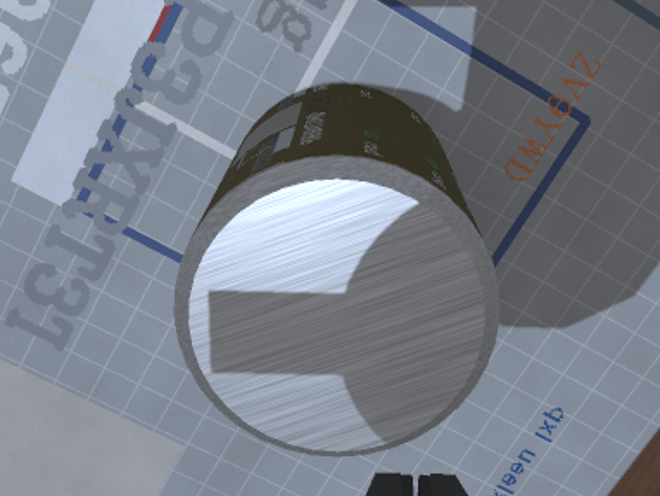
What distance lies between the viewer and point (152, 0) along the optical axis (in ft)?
0.93

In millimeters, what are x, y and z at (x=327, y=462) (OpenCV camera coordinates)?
(-1, 81, 336)

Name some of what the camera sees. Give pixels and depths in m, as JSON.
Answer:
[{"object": "can", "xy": [337, 279], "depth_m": 0.194}]

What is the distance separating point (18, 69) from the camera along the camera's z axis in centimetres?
29.1

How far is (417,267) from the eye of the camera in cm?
19.3

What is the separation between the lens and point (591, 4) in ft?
0.92

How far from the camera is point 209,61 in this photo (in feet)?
0.95

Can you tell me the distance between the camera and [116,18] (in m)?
0.28

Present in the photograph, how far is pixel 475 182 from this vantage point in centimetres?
29.9

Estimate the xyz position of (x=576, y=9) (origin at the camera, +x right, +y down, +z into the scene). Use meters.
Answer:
(0.079, -0.076, 0.280)

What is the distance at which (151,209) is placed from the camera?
305 mm

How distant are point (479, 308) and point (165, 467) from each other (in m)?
0.18
